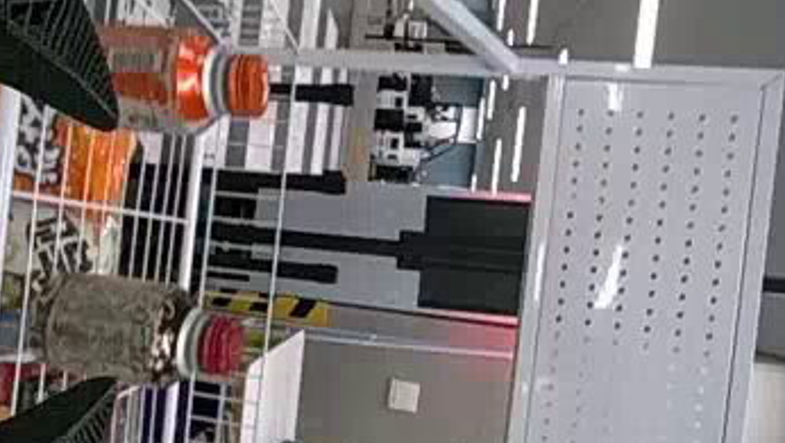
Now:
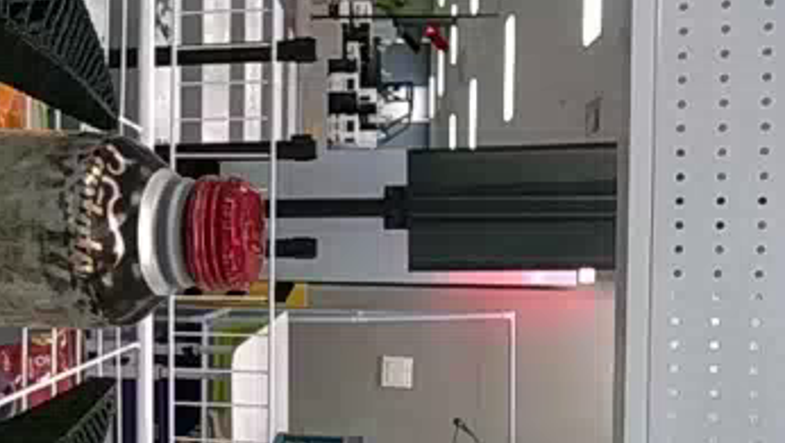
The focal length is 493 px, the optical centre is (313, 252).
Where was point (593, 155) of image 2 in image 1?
hidden
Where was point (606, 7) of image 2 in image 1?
[657, 57]
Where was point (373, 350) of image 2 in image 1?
[383, 372]
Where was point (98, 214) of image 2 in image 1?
[159, 338]
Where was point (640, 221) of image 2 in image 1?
[529, 333]
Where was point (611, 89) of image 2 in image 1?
hidden
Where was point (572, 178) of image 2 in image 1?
hidden
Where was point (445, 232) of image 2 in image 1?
[452, 278]
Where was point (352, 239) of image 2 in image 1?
[369, 272]
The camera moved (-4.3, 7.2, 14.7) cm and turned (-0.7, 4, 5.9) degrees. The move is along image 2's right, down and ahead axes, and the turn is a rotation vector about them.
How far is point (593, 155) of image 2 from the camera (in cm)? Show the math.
Match in image 1: hidden, so can't triangulate
Estimated depth ≈ 125.5 cm
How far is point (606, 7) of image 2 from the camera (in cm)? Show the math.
Match in image 1: (657, 57)
Lens distortion: small
Without the rotation = (657, 57) rotated by (0.7, -4, -5.9) degrees = (589, 27)
Shift in y = 27 − 7 = 20 px
Pixels from centre = 27 − 252 = -225 px
Depth = (focal length × move down − pixels from centre × move ahead) ÷ shift = (493 × 7.2 − (-225) × 14.7) ÷ 20 = (3549.6 − (-3307.5)) ÷ 20 = 6857.1 ÷ 20 = 342.9 cm
